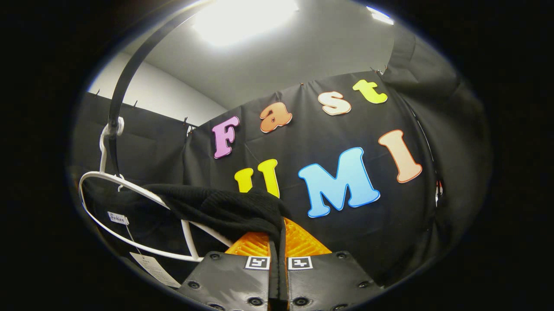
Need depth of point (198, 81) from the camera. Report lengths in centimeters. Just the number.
193.2
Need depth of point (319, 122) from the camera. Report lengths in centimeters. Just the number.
73.8
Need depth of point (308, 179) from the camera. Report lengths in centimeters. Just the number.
64.3
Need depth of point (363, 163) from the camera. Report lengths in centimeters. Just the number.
55.0
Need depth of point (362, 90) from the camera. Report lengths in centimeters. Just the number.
69.3
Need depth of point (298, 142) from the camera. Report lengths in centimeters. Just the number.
74.3
